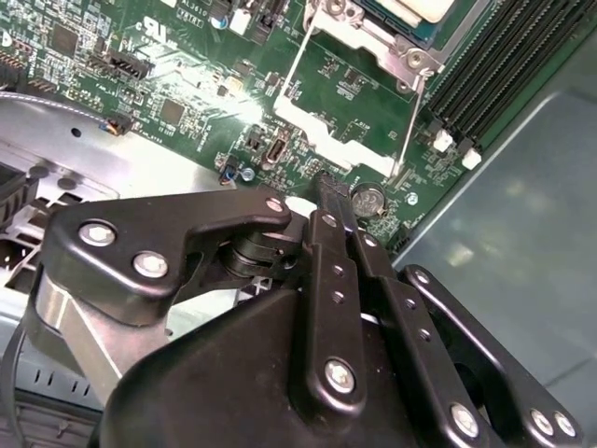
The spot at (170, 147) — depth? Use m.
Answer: 0.211 meters.
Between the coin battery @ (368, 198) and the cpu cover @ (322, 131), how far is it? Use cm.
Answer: 8.0 centimeters.
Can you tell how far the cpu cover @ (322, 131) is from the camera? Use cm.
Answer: 15.2 centimeters.
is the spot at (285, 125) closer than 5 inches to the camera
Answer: No.
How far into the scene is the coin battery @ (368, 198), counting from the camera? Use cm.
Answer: 22.1 centimeters.
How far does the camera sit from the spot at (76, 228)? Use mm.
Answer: 71 millimeters.
